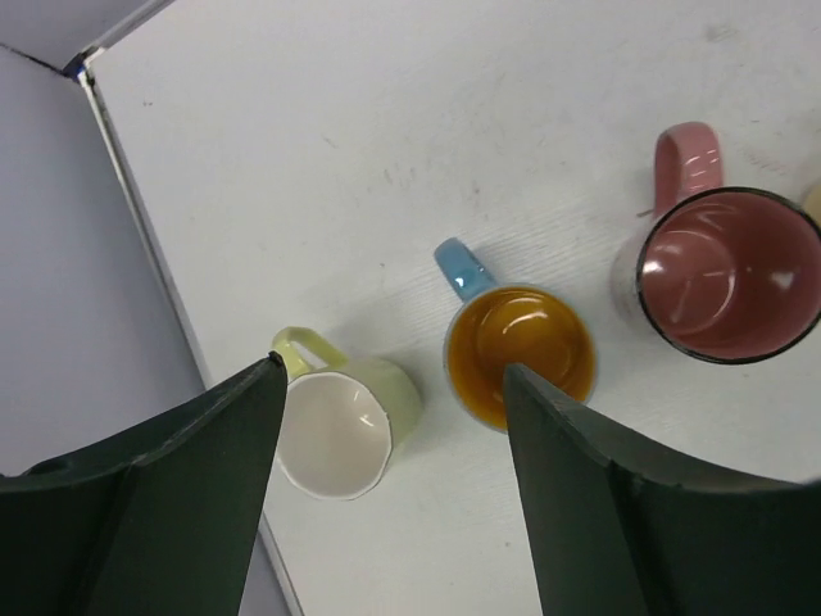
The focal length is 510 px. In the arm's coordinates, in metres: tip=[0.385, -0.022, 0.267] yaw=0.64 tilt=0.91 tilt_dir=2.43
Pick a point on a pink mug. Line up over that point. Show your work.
Pink mug: pixel (722, 272)
Going straight down, the gripper lands at: (490, 334)
Error right in the picture ≈ 0.156 m
Error up in the picture ≈ 0.044 m
Picture right, in the arm's axes = (cos(yaw), sin(yaw)) = (cos(0.64), sin(0.64)) = (0.802, 0.597)
Picture up, in the arm's axes = (-sin(yaw), cos(yaw)) = (-0.597, 0.802)
Move = error right · picture right + error up · picture up = 0.156 · (0.802, 0.597) + 0.044 · (-0.597, 0.802) = (0.099, 0.128) m
Target = tip + move = (0.385, -0.022) + (0.099, 0.128) = (0.484, 0.106) m
Length of the move = √(0.099² + 0.128²) = 0.162 m
Lined up before the move (within 0.02 m)? 0.162 ≥ 0.02, so no
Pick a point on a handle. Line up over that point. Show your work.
Handle: pixel (688, 154)
Going straight down, the gripper lands at: (490, 334)
Error right in the picture ≈ 0.111 m
Error up in the picture ≈ 0.098 m
Picture right, in the arm's axes = (cos(yaw), sin(yaw)) = (cos(0.64), sin(0.64)) = (0.802, 0.597)
Picture up, in the arm's axes = (-sin(yaw), cos(yaw)) = (-0.597, 0.802)
Move = error right · picture right + error up · picture up = 0.111 · (0.802, 0.597) + 0.098 · (-0.597, 0.802) = (0.031, 0.145) m
Target = tip + move = (0.385, -0.022) + (0.031, 0.145) = (0.416, 0.123) m
Length of the move = √(0.031² + 0.145²) = 0.148 m
Lined up before the move (within 0.02 m)? 0.148 ≥ 0.02, so no
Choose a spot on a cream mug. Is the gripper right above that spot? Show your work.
Cream mug: pixel (352, 410)
Going straight down, the gripper lands at: (490, 334)
Error right in the picture ≈ -0.085 m
Error up in the picture ≈ -0.050 m
Picture right, in the arm's axes = (cos(yaw), sin(yaw)) = (cos(0.64), sin(0.64)) = (0.802, 0.597)
Picture up, in the arm's axes = (-sin(yaw), cos(yaw)) = (-0.597, 0.802)
Move = error right · picture right + error up · picture up = -0.085 · (0.802, 0.597) + (-0.050) · (-0.597, 0.802) = (-0.038, -0.091) m
Target = tip + move = (0.385, -0.022) + (-0.038, -0.091) = (0.347, -0.113) m
Length of the move = √((-0.038)² + (-0.091)²) = 0.099 m
Lined up (within 0.02 m)? 0.099 ≥ 0.02, so no
